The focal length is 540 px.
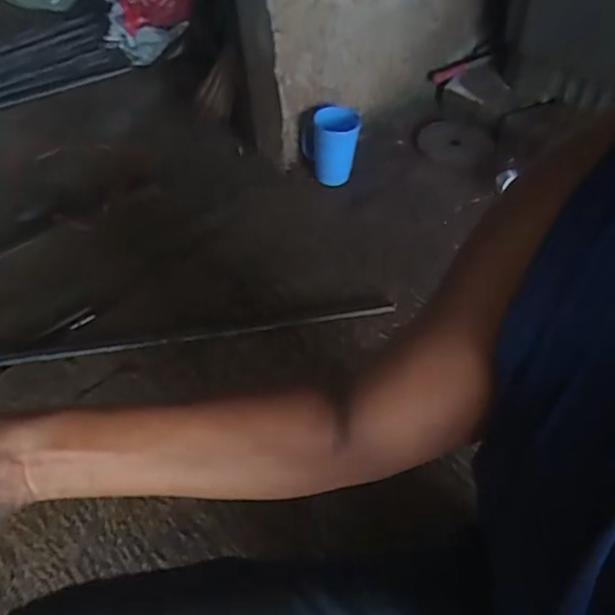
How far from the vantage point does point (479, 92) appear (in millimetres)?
1355

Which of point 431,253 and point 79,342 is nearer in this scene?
point 79,342

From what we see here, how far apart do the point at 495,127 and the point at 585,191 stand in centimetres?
120.4

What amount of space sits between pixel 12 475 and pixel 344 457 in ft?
0.72

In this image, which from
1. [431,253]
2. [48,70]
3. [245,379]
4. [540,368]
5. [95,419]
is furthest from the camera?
[48,70]

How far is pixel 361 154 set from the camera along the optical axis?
4.069 feet

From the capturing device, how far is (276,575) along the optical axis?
1.294ft

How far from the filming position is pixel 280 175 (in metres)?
1.29

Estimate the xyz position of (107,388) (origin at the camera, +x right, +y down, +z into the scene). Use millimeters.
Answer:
(-355, 144, 954)

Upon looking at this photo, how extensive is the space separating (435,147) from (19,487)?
3.869 ft

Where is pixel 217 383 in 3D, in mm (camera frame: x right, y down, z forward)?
(-158, 135, 949)

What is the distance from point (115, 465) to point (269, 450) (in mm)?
106

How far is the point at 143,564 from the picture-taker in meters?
0.78

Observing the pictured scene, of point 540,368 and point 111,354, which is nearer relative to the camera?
point 540,368

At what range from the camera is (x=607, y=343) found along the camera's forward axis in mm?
199

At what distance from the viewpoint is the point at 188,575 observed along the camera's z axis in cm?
39.0

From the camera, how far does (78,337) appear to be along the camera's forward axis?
1044mm

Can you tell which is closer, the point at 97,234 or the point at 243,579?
the point at 243,579

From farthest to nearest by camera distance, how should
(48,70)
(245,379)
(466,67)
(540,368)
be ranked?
(48,70), (466,67), (245,379), (540,368)

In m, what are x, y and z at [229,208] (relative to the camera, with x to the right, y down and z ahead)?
(-0.180, -0.227, 1.235)

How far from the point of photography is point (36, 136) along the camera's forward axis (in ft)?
4.42

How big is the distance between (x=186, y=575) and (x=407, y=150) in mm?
1160

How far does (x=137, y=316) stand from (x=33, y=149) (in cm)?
60.5
